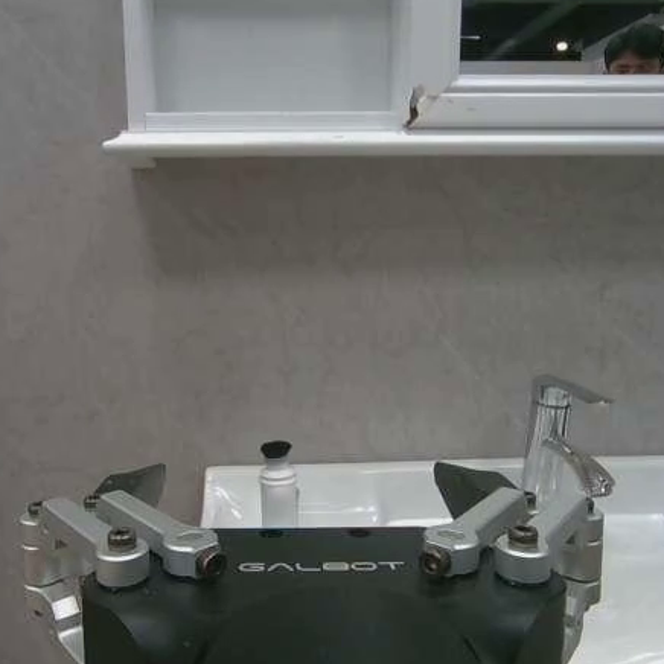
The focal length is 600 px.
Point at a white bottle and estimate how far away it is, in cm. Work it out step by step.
Location: (277, 492)
Endpoints: (259, 484), (296, 483)
Apparent size = √((296 − 259)² + (484 − 483)²) = 37 px
Actual size ≈ 3.6 cm
Distance = focal length × actual size ÷ apparent size = 600 × 3.6 ÷ 37 = 58.4 cm
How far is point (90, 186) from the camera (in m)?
0.696
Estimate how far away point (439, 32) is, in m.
0.572
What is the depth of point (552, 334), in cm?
74.4
